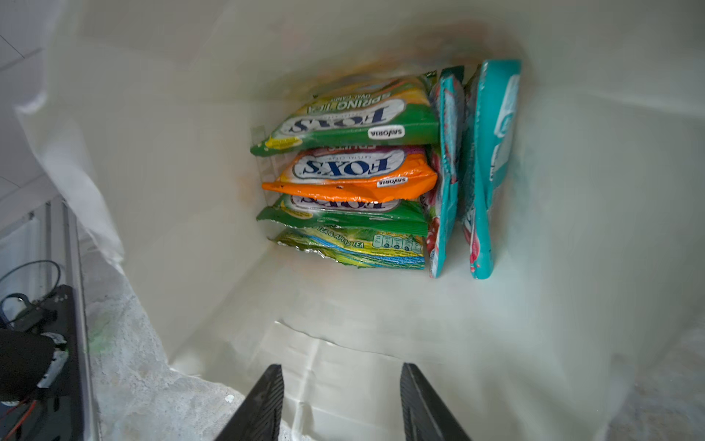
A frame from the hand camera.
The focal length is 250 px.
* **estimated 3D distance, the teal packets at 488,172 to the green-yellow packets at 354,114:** 10.1 cm
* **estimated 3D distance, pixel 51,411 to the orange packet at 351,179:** 40.2 cm
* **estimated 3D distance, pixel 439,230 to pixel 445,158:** 4.7 cm
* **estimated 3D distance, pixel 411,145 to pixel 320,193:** 8.1 cm
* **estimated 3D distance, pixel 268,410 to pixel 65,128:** 12.0 cm
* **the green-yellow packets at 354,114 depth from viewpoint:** 18.6 cm
